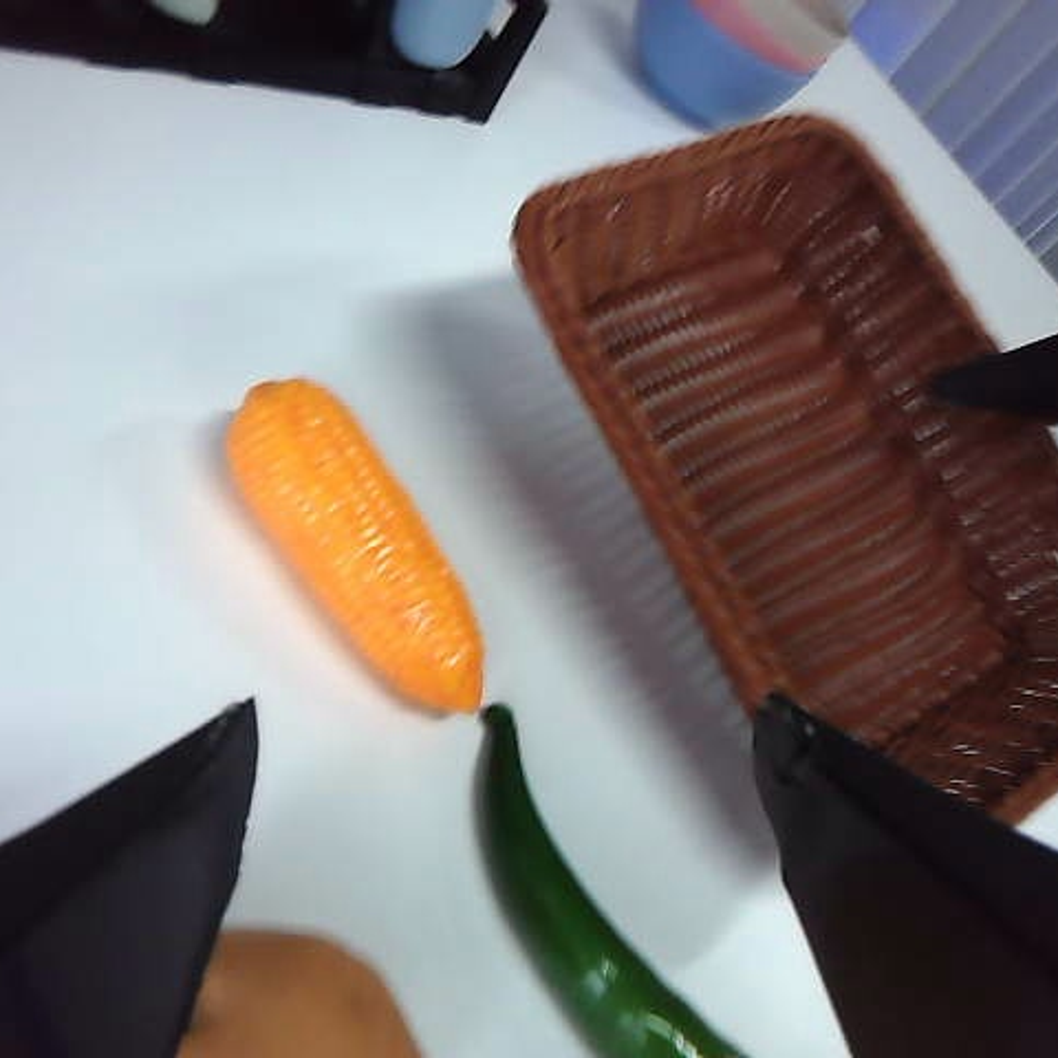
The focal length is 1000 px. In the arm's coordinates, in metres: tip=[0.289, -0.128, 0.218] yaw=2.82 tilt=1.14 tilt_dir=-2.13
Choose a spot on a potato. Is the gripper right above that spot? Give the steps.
Potato: pixel (296, 1003)
Going straight down, the gripper lands at: (237, 1009)
Error right in the picture ~ 0.014 m
Error up in the picture ~ 0.003 m
Picture right, in the arm's axes = (cos(yaw), sin(yaw)) = (cos(2.82), sin(2.82)) = (-0.949, 0.316)
Picture up, in the arm's axes = (-sin(yaw), cos(yaw)) = (-0.316, -0.949)
Move = error right * picture right + error up * picture up = 0.014 * (-0.949, 0.316) + 0.003 * (-0.316, -0.949) = (-0.014, 0.002) m
Goal = tip + move = (0.289, -0.128) + (-0.014, 0.002) = (0.275, -0.126) m
Length of the move = sqrt((-0.014)**2 + 0.002**2) = 0.014 m
Lined up (within 0.02 m)? 0.014 < 0.02, so yes
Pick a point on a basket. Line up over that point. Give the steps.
Basket: pixel (845, 483)
Going straight down, the gripper lands at: (237, 1009)
Error right in the picture ~ 0.239 m
Error up in the picture ~ 0.258 m
Picture right, in the arm's axes = (cos(yaw), sin(yaw)) = (cos(2.82), sin(2.82)) = (-0.949, 0.316)
Picture up, in the arm's axes = (-sin(yaw), cos(yaw)) = (-0.316, -0.949)
Move = error right * picture right + error up * picture up = 0.239 * (-0.949, 0.316) + 0.258 * (-0.316, -0.949) = (-0.308, -0.169) m
Goal = tip + move = (0.289, -0.128) + (-0.308, -0.169) = (-0.019, -0.297) m
Length of the move = sqrt((-0.308)**2 + (-0.169)**2) = 0.351 m
Lined up already (within 0.02 m)? 0.351 >= 0.02, so no
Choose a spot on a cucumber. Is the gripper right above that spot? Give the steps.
Cucumber: pixel (569, 904)
Going straight down, the gripper lands at: (237, 1009)
Error right in the picture ~ 0.107 m
Error up in the picture ~ 0.053 m
Picture right, in the arm's axes = (cos(yaw), sin(yaw)) = (cos(2.82), sin(2.82)) = (-0.949, 0.316)
Picture up, in the arm's axes = (-sin(yaw), cos(yaw)) = (-0.316, -0.949)
Move = error right * picture right + error up * picture up = 0.107 * (-0.949, 0.316) + 0.053 * (-0.316, -0.949) = (-0.118, -0.016) m
Goal = tip + move = (0.289, -0.128) + (-0.118, -0.016) = (0.171, -0.144) m
Length of the move = sqrt((-0.118)**2 + (-0.016)**2) = 0.119 m
Lined up (within 0.02 m)? 0.119 >= 0.02, so no
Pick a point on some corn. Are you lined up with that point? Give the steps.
Corn: pixel (358, 536)
Going straight down, the gripper lands at: (237, 1009)
Error right in the picture ~ 0.016 m
Error up in the picture ~ 0.152 m
Picture right, in the arm's axes = (cos(yaw), sin(yaw)) = (cos(2.82), sin(2.82)) = (-0.949, 0.316)
Picture up, in the arm's axes = (-sin(yaw), cos(yaw)) = (-0.316, -0.949)
Move = error right * picture right + error up * picture up = 0.016 * (-0.949, 0.316) + 0.152 * (-0.316, -0.949) = (-0.063, -0.139) m
Goal = tip + move = (0.289, -0.128) + (-0.063, -0.139) = (0.226, -0.267) m
Length of the move = sqrt((-0.063)**2 + (-0.139)**2) = 0.153 m
Lined up (within 0.02 m)? 0.153 >= 0.02, so no
